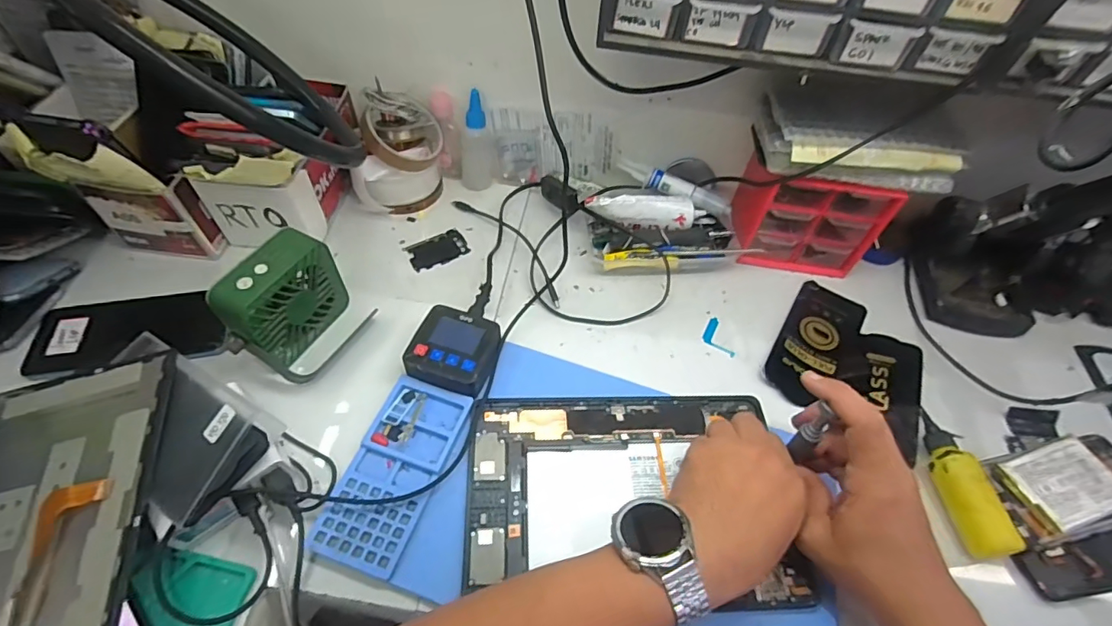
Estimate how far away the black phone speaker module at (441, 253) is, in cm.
56.7
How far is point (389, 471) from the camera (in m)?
0.40
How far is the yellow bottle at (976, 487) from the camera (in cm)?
42.2
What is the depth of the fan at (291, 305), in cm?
45.2
